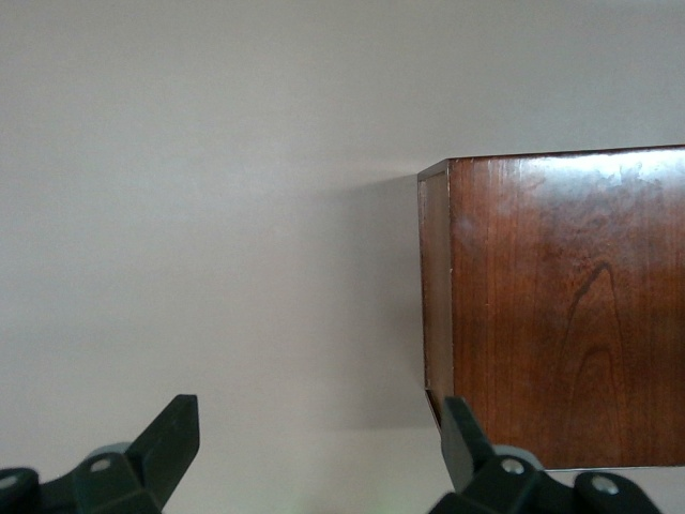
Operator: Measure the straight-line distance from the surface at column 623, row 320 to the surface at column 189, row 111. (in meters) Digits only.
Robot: 0.62
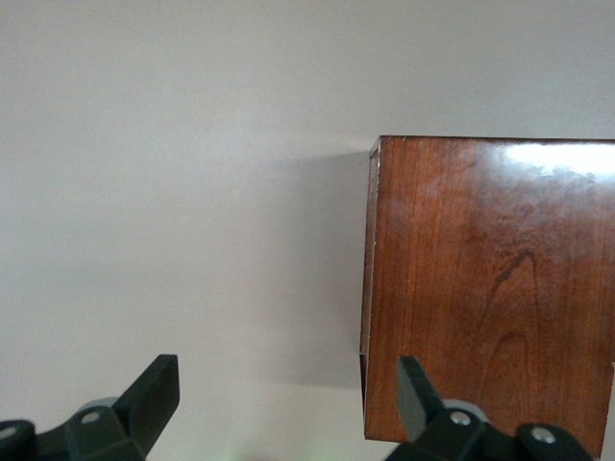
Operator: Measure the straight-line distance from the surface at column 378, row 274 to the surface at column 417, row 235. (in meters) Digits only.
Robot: 0.06
